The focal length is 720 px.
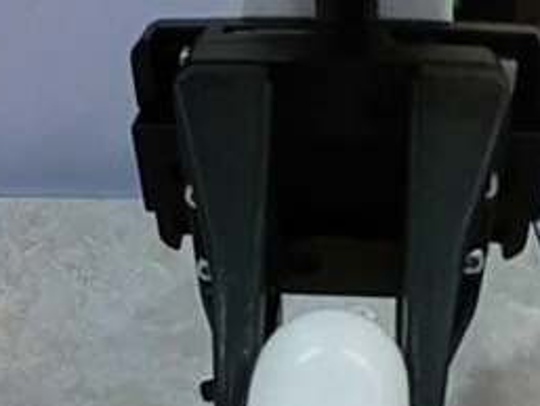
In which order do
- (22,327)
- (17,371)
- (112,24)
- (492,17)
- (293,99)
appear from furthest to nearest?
(112,24)
(22,327)
(17,371)
(492,17)
(293,99)

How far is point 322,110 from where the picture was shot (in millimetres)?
157

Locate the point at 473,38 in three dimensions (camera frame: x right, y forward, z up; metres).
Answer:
(0.048, 0.162, 0.039)

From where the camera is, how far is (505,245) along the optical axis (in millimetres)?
188

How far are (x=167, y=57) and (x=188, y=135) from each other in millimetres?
37

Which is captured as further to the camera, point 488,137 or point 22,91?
point 22,91

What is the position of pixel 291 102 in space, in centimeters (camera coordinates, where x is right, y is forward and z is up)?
(0.5, 15.7, 2.2)

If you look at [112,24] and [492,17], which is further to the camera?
[112,24]

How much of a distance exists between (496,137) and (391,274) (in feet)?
0.182

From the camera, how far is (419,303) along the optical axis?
4.64 inches

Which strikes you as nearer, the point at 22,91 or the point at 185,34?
the point at 185,34

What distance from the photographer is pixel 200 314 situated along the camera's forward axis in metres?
0.663

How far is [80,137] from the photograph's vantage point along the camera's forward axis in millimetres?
857

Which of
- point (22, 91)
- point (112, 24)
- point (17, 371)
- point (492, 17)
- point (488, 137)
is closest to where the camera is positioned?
point (488, 137)

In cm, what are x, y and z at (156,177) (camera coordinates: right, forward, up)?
(-2.9, 18.3, 0.6)

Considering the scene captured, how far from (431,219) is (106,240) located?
665 mm

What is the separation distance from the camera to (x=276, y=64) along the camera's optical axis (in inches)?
5.95

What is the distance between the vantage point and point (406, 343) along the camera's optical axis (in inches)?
4.58

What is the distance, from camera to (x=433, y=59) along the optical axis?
0.488ft

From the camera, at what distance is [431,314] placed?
0.117 m

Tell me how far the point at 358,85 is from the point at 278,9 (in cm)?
3.6

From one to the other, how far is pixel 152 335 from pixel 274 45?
20.46 inches

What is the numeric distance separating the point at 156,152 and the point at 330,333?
91 millimetres
